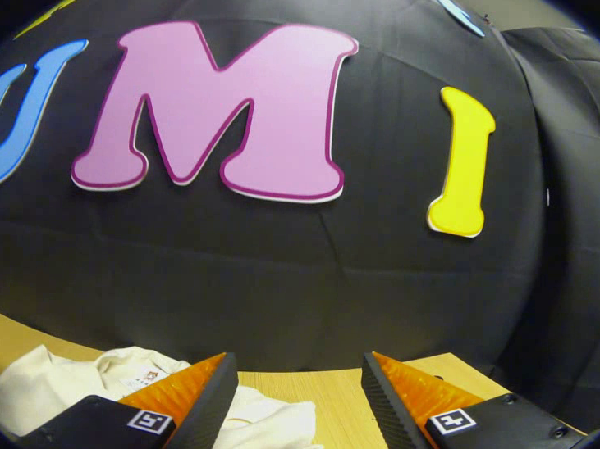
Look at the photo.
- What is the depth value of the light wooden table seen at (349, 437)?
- Approximately 22.7 cm.
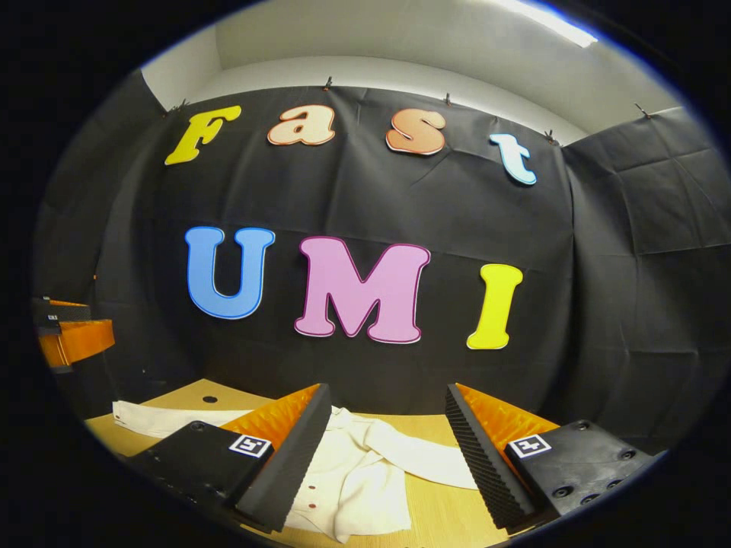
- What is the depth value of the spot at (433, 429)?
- Approximately 56.3 cm.
